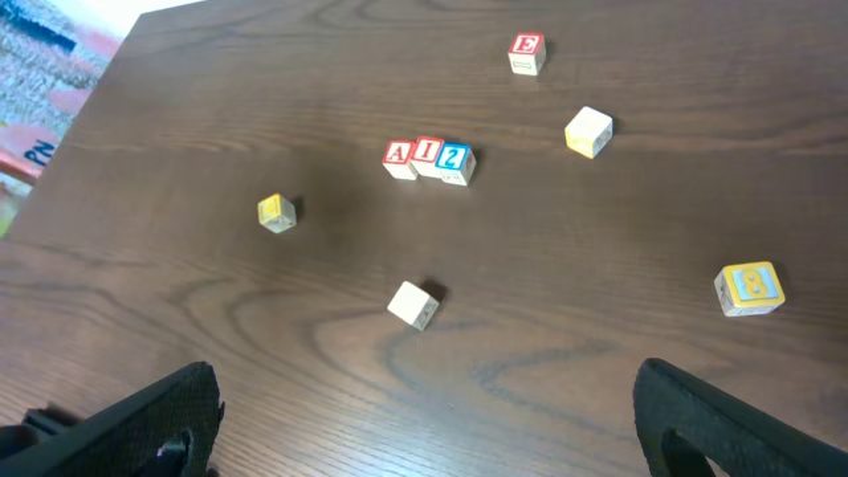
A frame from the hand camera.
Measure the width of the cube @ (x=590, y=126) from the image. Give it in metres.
0.04 m
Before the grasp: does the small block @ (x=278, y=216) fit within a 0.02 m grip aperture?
no
